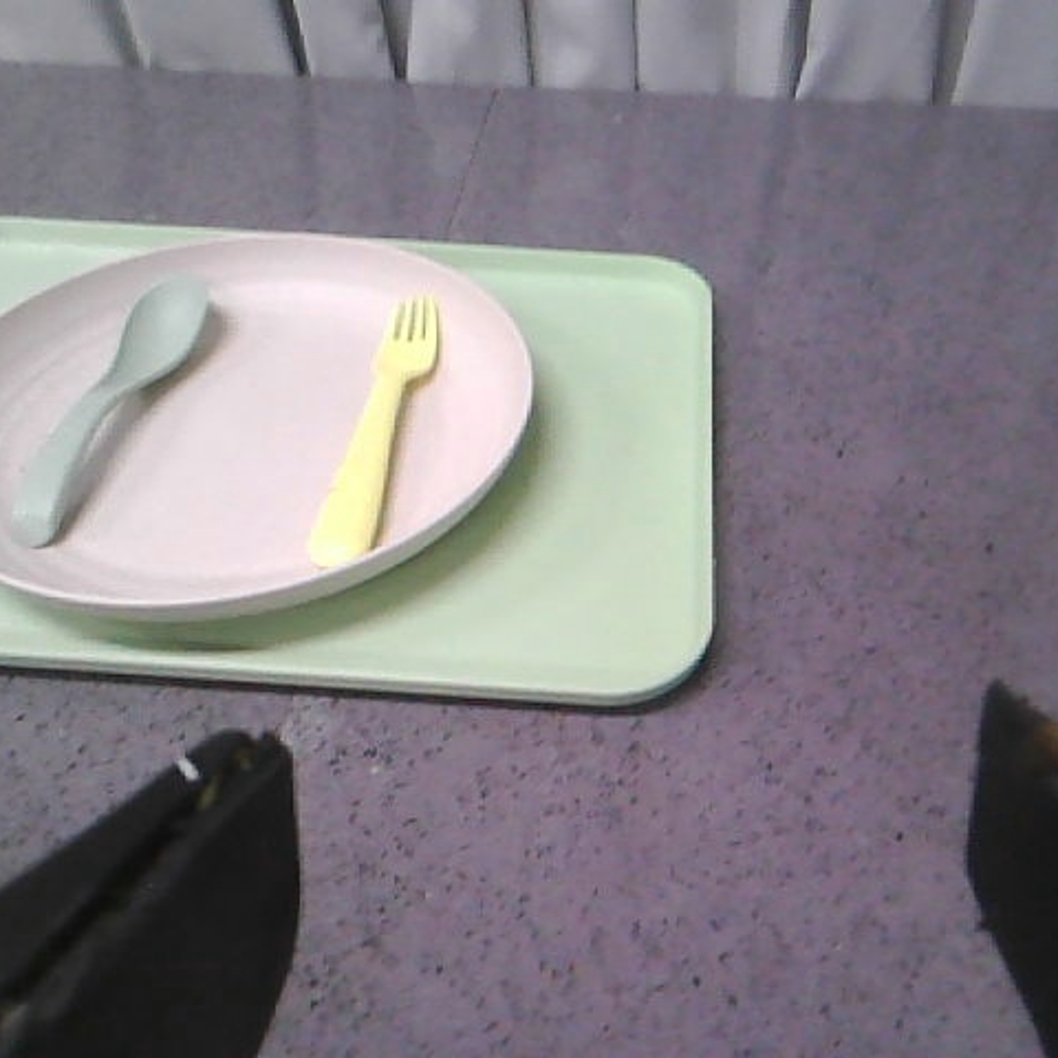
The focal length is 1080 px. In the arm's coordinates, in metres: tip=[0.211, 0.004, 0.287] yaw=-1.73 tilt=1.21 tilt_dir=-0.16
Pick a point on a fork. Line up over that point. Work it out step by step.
Fork: pixel (349, 519)
Spot straight below the gripper: below the image
Offset right in the image ≈ -0.096 m
Offset up in the image ≈ 0.223 m
Image right, in the arm's axes = (cos(yaw), sin(yaw)) = (cos(-1.73), sin(-1.73)) = (-0.159, -0.987)
Image up, in the arm's axes = (-sin(yaw), cos(yaw)) = (0.987, -0.159)
Move = offset right × image right + offset up × image up = -0.096 × (-0.159, -0.987) + 0.223 × (0.987, -0.159) = (0.235, 0.059) m
New position = tip + move = (0.211, 0.004) + (0.235, 0.059) = (0.446, 0.063) m
Distance to move = √(0.235² + 0.059²) = 0.242 m
Lined up before moving (within 0.02 m)? 0.242 ≥ 0.02, so no
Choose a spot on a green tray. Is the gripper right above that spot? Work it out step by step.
Green tray: pixel (569, 594)
Spot straight below the gripper: below the image
Offset right in the image ≈ -0.017 m
Offset up in the image ≈ 0.194 m
Image right, in the arm's axes = (cos(yaw), sin(yaw)) = (cos(-1.73), sin(-1.73)) = (-0.159, -0.987)
Image up, in the arm's axes = (-sin(yaw), cos(yaw)) = (0.987, -0.159)
Move = offset right × image right + offset up × image up = -0.017 × (-0.159, -0.987) + 0.194 × (0.987, -0.159) = (0.194, -0.014) m
New position = tip + move = (0.211, 0.004) + (0.194, -0.014) = (0.405, -0.010) m
Distance to move = √(0.194² + (-0.014)²) = 0.195 m
Lined up (within 0.02 m)? 0.195 ≥ 0.02, so no
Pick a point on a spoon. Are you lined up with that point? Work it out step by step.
Spoon: pixel (166, 318)
Spot straight below the gripper: below the image
Offset right in the image ≈ -0.195 m
Offset up in the image ≈ 0.344 m
Image right, in the arm's axes = (cos(yaw), sin(yaw)) = (cos(-1.73), sin(-1.73)) = (-0.159, -0.987)
Image up, in the arm's axes = (-sin(yaw), cos(yaw)) = (0.987, -0.159)
Move = offset right × image right + offset up × image up = -0.195 × (-0.159, -0.987) + 0.344 × (0.987, -0.159) = (0.371, 0.138) m
New position = tip + move = (0.211, 0.004) + (0.371, 0.138) = (0.582, 0.142) m
Distance to move = √(0.371² + 0.138²) = 0.396 m
Lined up (within 0.02 m)? 0.396 ≥ 0.02, so no
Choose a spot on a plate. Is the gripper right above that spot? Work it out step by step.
Plate: pixel (210, 468)
Spot straight below the gripper: below the image
Offset right in the image ≈ -0.156 m
Offset up in the image ≈ 0.258 m
Image right, in the arm's axes = (cos(yaw), sin(yaw)) = (cos(-1.73), sin(-1.73)) = (-0.159, -0.987)
Image up, in the arm's axes = (-sin(yaw), cos(yaw)) = (0.987, -0.159)
Move = offset right × image right + offset up × image up = -0.156 × (-0.159, -0.987) + 0.258 × (0.987, -0.159) = (0.279, 0.113) m
New position = tip + move = (0.211, 0.004) + (0.279, 0.113) = (0.490, 0.117) m
Distance to move = √(0.279² + 0.113²) = 0.301 m
Lined up (within 0.02 m)? 0.301 ≥ 0.02, so no
